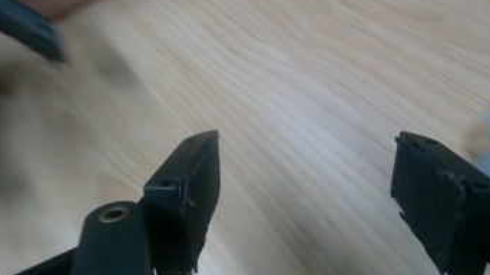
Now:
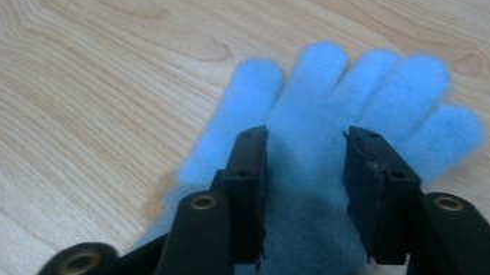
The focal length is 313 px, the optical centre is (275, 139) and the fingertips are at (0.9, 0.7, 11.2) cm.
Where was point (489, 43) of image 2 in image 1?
out of view
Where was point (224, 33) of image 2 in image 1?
out of view
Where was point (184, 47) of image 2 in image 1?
[461, 42]
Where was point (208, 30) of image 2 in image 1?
[477, 32]
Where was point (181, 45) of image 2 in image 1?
[458, 40]
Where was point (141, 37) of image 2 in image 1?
[426, 33]
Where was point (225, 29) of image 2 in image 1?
out of view
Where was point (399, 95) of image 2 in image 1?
out of view
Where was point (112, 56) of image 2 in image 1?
[408, 44]
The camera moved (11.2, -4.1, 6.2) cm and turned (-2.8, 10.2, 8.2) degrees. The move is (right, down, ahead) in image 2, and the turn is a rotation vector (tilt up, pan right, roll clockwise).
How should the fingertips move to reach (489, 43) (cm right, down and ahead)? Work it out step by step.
Match in image 1: out of view, so can't triangulate
Depth ≈ 14.2 cm
Right of the camera = (x − centre x) × depth / focal length = (489 − 275) × 14.2 / 313 = 9.7 cm
Down from the camera = (y − centre y) × depth / focal length = (43 − 139) × 14.2 / 313 = -4.4 cm
From the fingertips = (right, down, depth) − fingertips = (9.7, -4.4, 14.2) − (0.9, 0.7, 11.2) = (8.8, -5.1, 3.0) cm
Would closing now pinch that exact spot? no
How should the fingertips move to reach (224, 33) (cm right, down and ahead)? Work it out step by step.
Match in image 1: out of view, so can't triangulate
Depth ≈ 14.5 cm
Right of the camera = (x − centre x) × depth / focal length = (224 − 275) × 14.5 / 313 = -2.4 cm
Down from the camera = (y − centre y) × depth / focal length = (33 − 139) × 14.5 / 313 = -4.9 cm
From the fingertips = (right, down, depth) − fingertips = (-2.4, -4.9, 14.5) − (0.9, 0.7, 11.2) = (-3.3, -5.6, 3.3) cm
Would closing now pinch that exact spot? no
